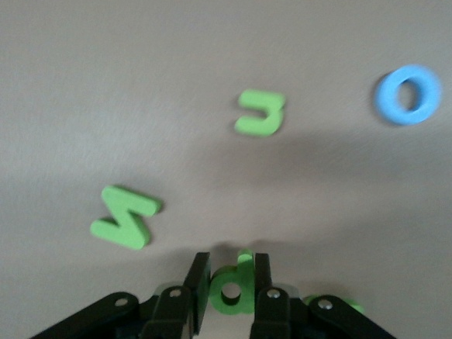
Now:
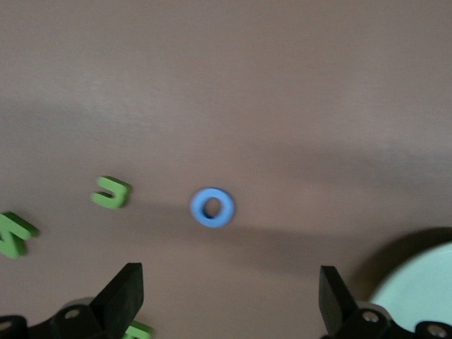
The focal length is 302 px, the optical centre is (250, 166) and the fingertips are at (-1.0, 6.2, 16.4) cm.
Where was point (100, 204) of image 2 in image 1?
[252, 132]
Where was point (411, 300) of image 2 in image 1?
out of view
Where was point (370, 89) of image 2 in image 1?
out of view
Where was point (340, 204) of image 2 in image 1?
out of view
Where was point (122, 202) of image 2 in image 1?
[281, 121]
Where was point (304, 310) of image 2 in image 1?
out of view
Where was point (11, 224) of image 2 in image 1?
[127, 198]
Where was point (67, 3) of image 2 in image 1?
out of view
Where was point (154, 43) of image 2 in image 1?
out of view
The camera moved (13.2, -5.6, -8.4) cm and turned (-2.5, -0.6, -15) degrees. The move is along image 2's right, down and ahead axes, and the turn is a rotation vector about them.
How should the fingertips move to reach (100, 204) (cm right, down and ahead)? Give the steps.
Match in image 1: (252, 132)
Lens distortion: small
Without the rotation = (252, 132) rotated by (2.5, 0.6, 15) degrees = (266, 121)
Disparity in x = 266 - 100 = 166 px
Pixels from centre = 266 - 250 = 16 px
Depth = (focal length · move right - pixels from centre · move ahead) / disparity = (302 · 13.2 - 16 · (-8.4)) / 166 = (3986.4 - (-134.4)) / 166 = 4120.8 / 166 = 24.8 cm
Right of the camera = (x - centre x) · depth / focal length = (100 - 250) · 24.8 / 302 = -12.3 cm
Down from the camera = (y - centre y) · depth / focal length = (204 - 166) · 24.8 / 302 = 3.1 cm
Offset = (right, down, depth) - fingertips = (-12.3, 3.1, 24.8) - (-1.0, 6.2, 16.4) = (-11.3, -3.1, 8.4) cm
Would the fingertips close on that exact spot? no
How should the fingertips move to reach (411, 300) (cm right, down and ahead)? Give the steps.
Match in image 1: out of view, so can't triangulate
Depth by eye ≈ 25.4 cm
Right of the camera ≈ 13.7 cm
Down from the camera ≈ 11.5 cm
Offset = (right, down, depth) - fingertips = (13.7, 11.5, 25.4) - (-1.0, 6.2, 16.4) = (14.7, 5.3, 9.0) cm
Would the fingertips close on that exact spot? no
